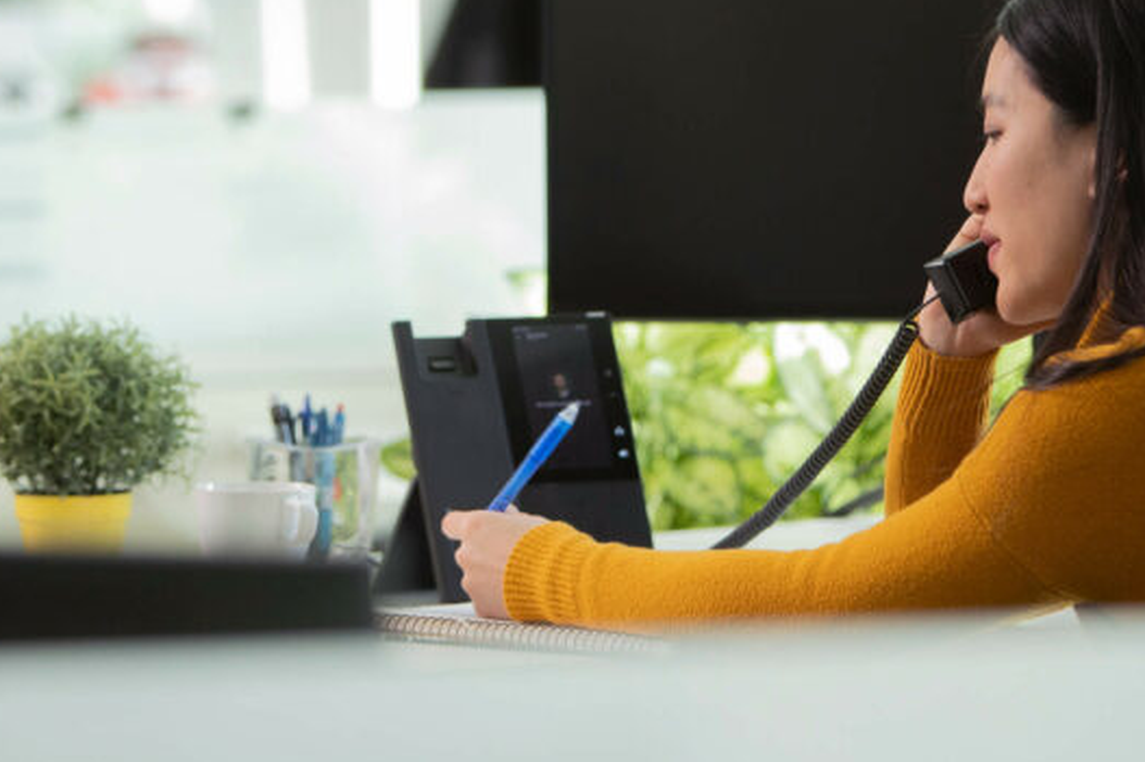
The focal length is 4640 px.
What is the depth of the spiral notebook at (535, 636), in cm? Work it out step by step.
Edge pixels: (377, 618), (661, 642)
Physical span: about 19.2 cm
Span in the image = sqrt((661 - 377)^2 + (642 - 618)^2) = 285 px
Distance from the camera = focal length * physical span / span in the image = 4640 * 19.2 / 285 = 312.6 cm
